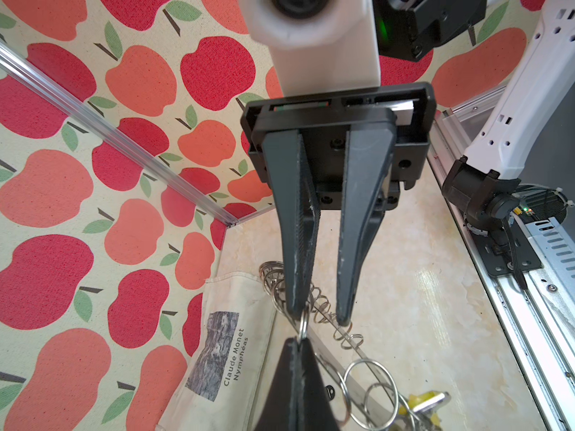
I'm wondering how far the surface at 492,147 is from the surface at 318,126. I need it in inches.
=> Measured point to point, the surface at 318,126 and the surface at 492,147 are 13.3 in apart.
How much farther from the viewer is the surface at 32,133 than the surface at 318,126? I need it in inches.
=> The front-to-back separation from the surface at 318,126 back to the surface at 32,133 is 18.5 in.
depth from camera for the surface at 322,94
I need it in inches.
=> By my estimate, the surface at 322,94 is 5.1 in from the camera.
